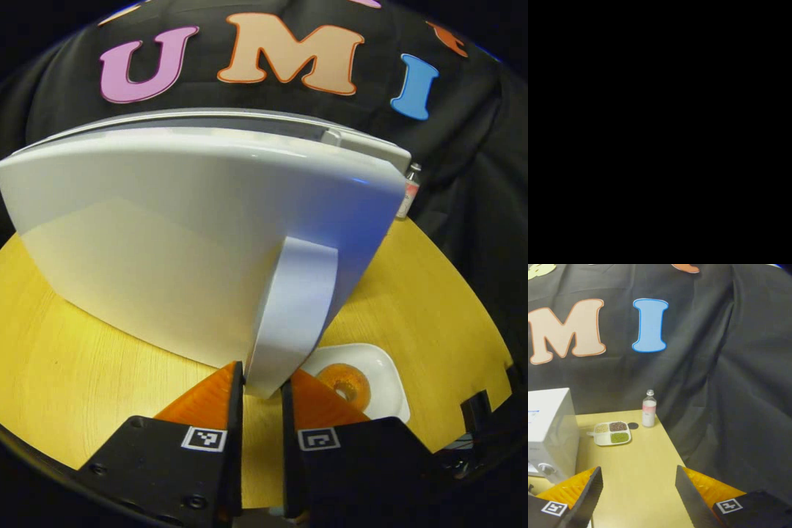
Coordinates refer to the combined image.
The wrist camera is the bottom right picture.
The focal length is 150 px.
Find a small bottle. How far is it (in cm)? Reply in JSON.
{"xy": [648, 409], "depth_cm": 62.6}
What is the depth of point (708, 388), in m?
0.791
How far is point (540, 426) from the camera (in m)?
0.302
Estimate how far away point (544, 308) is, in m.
0.404
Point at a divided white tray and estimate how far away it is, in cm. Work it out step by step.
Location: (613, 432)
Endpoints: (592, 435), (630, 432)
Size in pixels = sqrt((630 - 592)^2 + (435 - 432)^2) = 38 px
Real size: about 16.7 cm
Depth = focal length * real size / size in pixels = 150 * 16.7 / 38 = 65.9 cm
